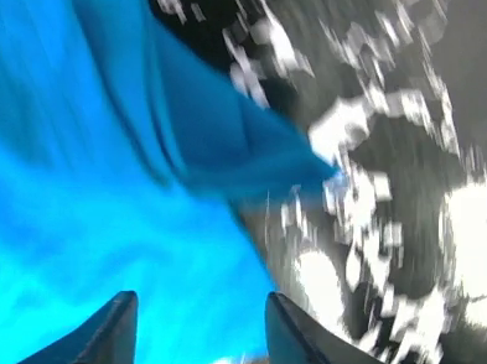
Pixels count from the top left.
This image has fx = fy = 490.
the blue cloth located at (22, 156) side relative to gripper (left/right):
left
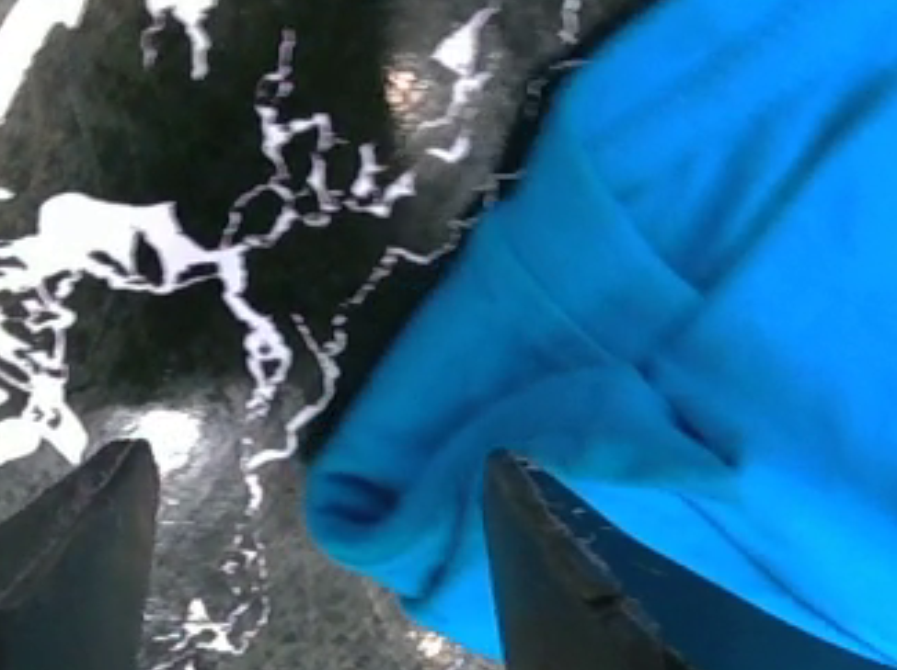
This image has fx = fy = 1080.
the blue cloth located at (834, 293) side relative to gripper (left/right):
right
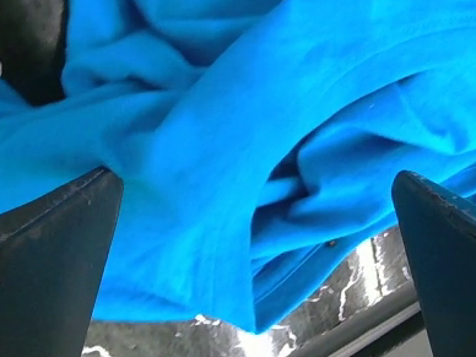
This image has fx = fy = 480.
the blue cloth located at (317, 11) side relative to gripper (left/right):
right
